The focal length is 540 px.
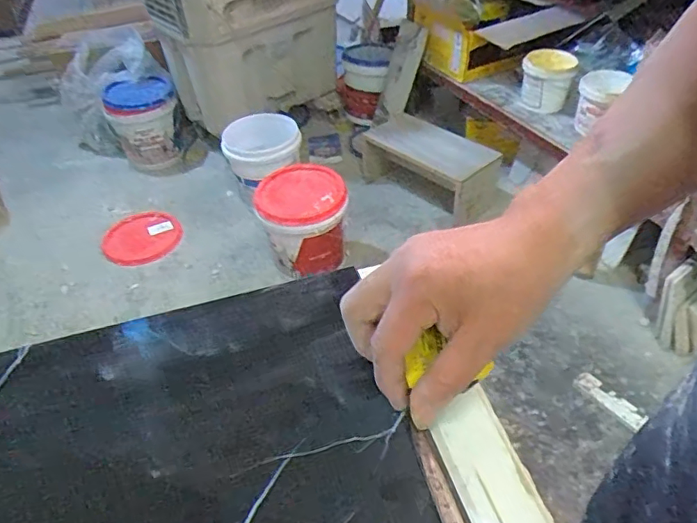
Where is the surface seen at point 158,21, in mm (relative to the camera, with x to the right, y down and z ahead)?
(-672, -848, 1897)

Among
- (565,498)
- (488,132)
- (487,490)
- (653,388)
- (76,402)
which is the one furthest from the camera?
(488,132)

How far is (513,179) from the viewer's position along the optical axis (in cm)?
199.8

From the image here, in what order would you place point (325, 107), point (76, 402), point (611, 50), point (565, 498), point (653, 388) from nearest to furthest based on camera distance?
1. point (76, 402)
2. point (565, 498)
3. point (653, 388)
4. point (611, 50)
5. point (325, 107)

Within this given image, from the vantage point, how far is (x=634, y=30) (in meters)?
1.728

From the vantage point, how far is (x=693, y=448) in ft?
1.660

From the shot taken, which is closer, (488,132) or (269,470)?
(269,470)

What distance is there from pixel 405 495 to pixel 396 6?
2.196 m

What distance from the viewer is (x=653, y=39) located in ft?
5.671

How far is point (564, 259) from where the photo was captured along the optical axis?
30.3 cm

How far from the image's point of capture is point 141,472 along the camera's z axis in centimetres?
31.1

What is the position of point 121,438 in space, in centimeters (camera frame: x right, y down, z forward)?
(-13.9, 10.8, 32.8)

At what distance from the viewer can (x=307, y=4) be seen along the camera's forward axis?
2.049m

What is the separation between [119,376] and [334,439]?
15.5 centimetres

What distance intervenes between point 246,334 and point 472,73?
1835 millimetres

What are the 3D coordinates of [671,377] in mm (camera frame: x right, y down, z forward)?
(813, 292, 1353)

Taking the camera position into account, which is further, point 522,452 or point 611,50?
point 611,50

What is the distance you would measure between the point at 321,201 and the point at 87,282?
83.4 centimetres

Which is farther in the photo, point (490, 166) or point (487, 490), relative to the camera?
point (490, 166)

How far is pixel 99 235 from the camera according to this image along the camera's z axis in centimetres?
186.2

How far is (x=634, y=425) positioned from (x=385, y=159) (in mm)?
1114

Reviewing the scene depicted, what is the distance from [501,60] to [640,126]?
181.5cm

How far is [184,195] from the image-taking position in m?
2.098
